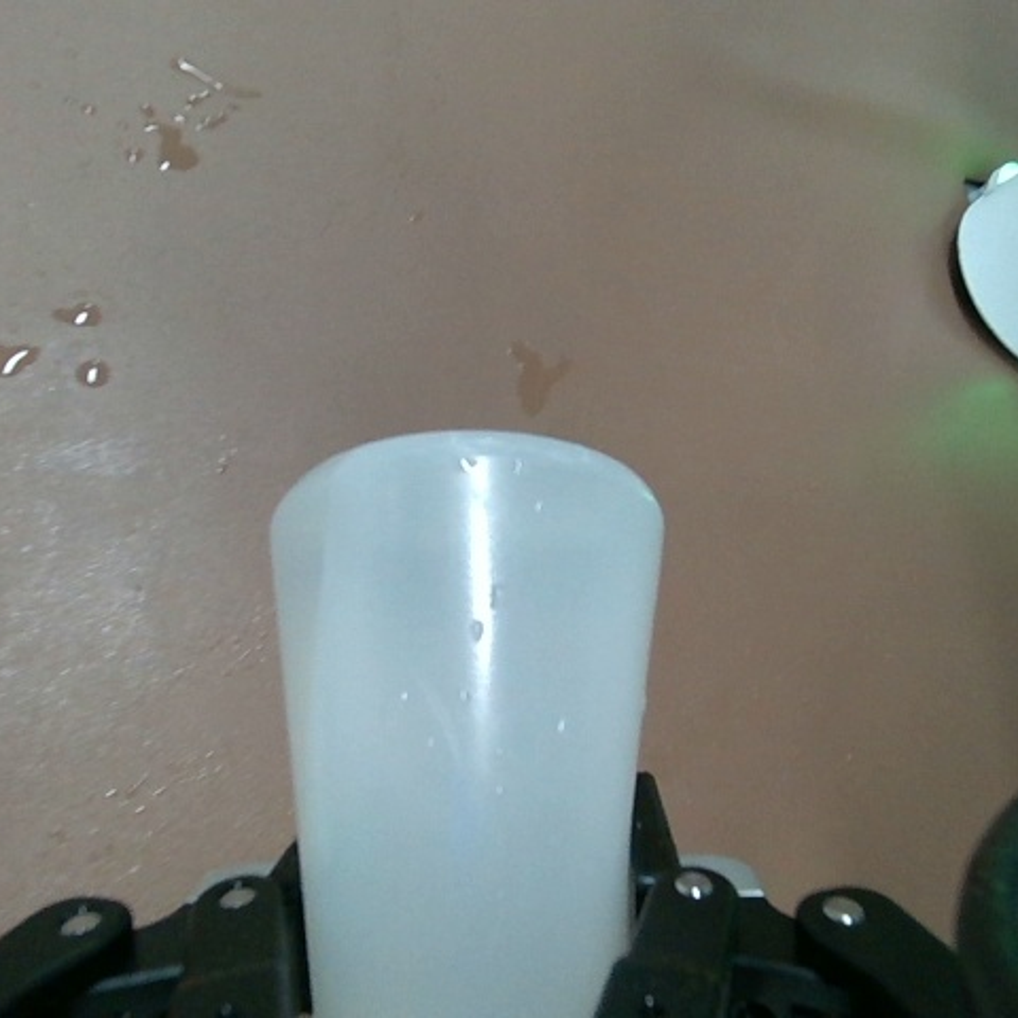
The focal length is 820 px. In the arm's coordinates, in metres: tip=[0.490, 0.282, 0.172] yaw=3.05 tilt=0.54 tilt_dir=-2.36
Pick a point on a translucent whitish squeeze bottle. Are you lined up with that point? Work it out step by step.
Translucent whitish squeeze bottle: at (469, 698)
Going straight down, the gripper lands at: (493, 811)
Gap right in the image ≈ -0.021 m
Gap up in the image ≈ 0.018 m
Image right, in the arm's axes = (cos(yaw), sin(yaw)) = (cos(3.05), sin(3.05)) = (-0.996, 0.091)
Image up, in the arm's axes = (-sin(yaw), cos(yaw)) = (-0.091, -0.996)
Move = gap right × image right + gap up × image up = -0.021 × (-0.996, 0.091) + 0.018 × (-0.091, -0.996) = (0.019, -0.020) m
Goal = tip + move = (0.490, 0.282) + (0.019, -0.020) = (0.509, 0.262) m
Length of the move = √(0.019² + (-0.020)²) = 0.028 m
Lined up (within 0.02 m)? 0.028 ≥ 0.02, so no
